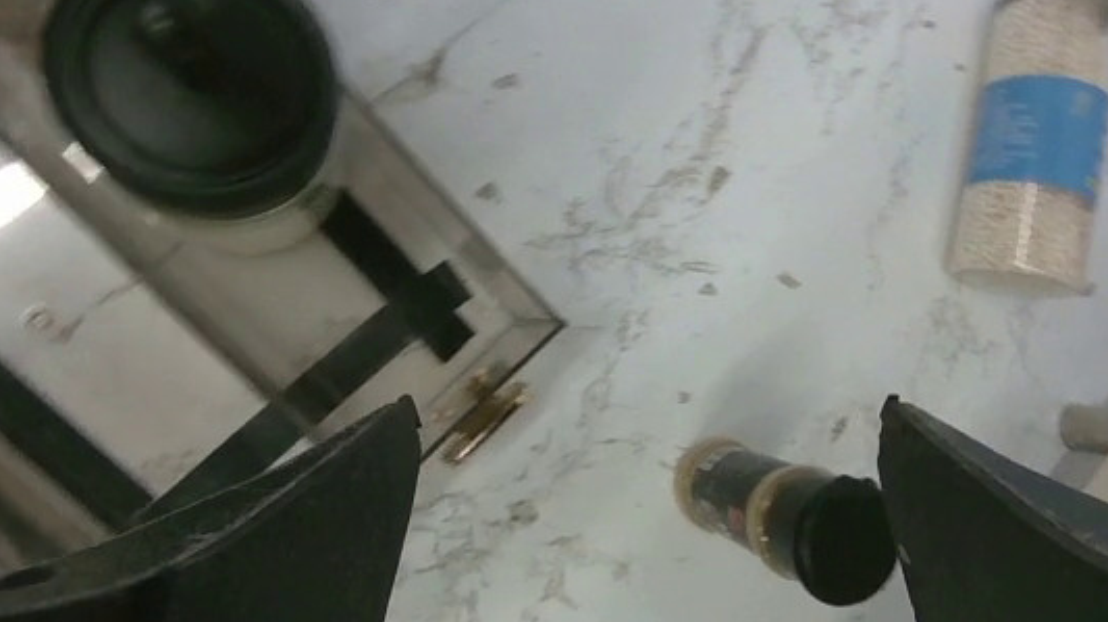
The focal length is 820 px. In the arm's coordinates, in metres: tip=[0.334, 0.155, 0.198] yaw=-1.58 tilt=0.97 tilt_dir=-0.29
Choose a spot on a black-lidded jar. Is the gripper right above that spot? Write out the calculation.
Black-lidded jar: at (815, 525)
Going straight down, the gripper lands at: (489, 387)
Gap right in the picture ≈ 0.089 m
Gap up in the picture ≈ -0.043 m
Picture right, in the arm's axes = (cos(yaw), sin(yaw)) = (cos(-1.58), sin(-1.58)) = (-0.009, -1.000)
Picture up, in the arm's axes = (-sin(yaw), cos(yaw)) = (1.000, -0.009)
Move = gap right * picture right + gap up * picture up = 0.089 * (-0.009, -1.000) + (-0.043) * (1.000, -0.009) = (-0.044, -0.089) m
Goal = tip + move = (0.334, 0.155) + (-0.044, -0.089) = (0.290, 0.066) m
Length of the move = sqrt((-0.044)^2 + (-0.089)^2) = 0.099 m
Lined up (within 0.02 m)? 0.099 >= 0.02, so no
